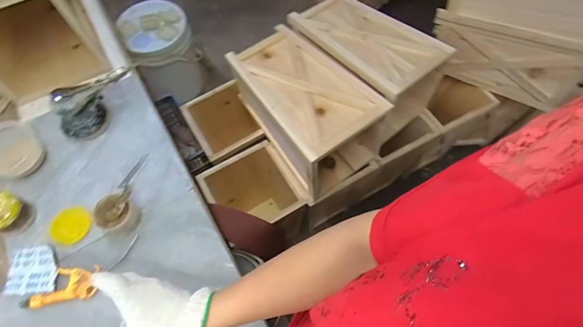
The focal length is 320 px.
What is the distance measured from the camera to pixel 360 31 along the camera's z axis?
93.3 cm

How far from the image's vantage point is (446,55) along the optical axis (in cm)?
85.7

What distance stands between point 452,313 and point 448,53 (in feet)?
2.786

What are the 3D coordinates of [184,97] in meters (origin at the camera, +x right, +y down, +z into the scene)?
(-0.511, -0.313, 1.542)

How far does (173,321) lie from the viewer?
14.37 inches

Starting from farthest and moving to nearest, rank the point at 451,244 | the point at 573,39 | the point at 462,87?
the point at 462,87 > the point at 573,39 > the point at 451,244

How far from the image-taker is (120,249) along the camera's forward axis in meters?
0.681

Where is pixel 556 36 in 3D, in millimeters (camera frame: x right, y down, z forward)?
(717, -344, 876)

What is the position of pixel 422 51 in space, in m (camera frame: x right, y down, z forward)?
(0.357, -0.306, 0.880)

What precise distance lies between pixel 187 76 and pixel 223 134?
0.390m

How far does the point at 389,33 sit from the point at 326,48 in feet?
0.586

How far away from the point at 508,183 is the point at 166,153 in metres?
0.705

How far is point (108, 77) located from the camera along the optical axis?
2.578 ft

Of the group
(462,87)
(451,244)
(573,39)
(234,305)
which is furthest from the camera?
(462,87)

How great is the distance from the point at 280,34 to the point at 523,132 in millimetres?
846

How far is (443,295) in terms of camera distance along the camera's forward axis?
175mm

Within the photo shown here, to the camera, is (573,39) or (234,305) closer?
(234,305)

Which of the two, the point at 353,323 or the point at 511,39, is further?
the point at 511,39

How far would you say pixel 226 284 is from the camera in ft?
2.121

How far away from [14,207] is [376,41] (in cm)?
94.4

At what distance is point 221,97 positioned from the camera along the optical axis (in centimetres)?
117.2

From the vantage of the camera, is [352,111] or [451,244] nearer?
[451,244]

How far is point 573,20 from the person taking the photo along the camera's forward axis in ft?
2.727
